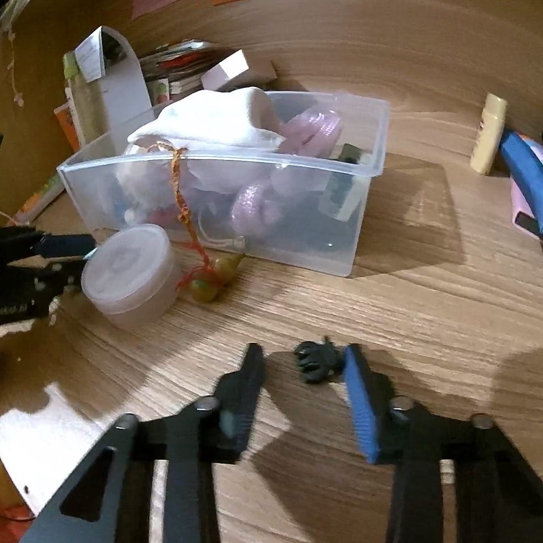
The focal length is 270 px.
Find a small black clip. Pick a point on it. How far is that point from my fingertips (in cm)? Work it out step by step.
Where the fingertips would meet: at (303, 360), depth ~ 12.9 cm
Small black clip: at (319, 355), depth ~ 12.2 cm
Ahead = object depth - fingertip depth = 12.2 - 12.9 = -0.7 cm
Right of the fingertips ~ 0.7 cm
Down from the fingertips ~ -0.4 cm
Total distance = sqrt(ahead**2 + right**2 + down**2) = sqrt((-0.7)**2 + 0.7**2 + (-0.4)**2) = 1.1 cm
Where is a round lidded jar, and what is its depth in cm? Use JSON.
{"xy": [129, 274], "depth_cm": 13.1}
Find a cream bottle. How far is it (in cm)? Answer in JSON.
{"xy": [489, 132], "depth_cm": 21.4}
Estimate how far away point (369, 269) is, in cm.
16.6
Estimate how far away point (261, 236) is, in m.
0.157
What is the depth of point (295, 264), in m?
0.167
